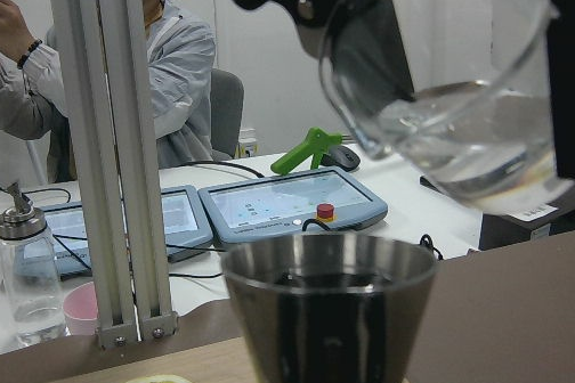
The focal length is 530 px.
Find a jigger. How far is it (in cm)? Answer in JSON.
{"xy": [330, 304], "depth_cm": 9.6}
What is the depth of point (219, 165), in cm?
118.8
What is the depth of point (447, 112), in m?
0.13
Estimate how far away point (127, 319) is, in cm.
46.6
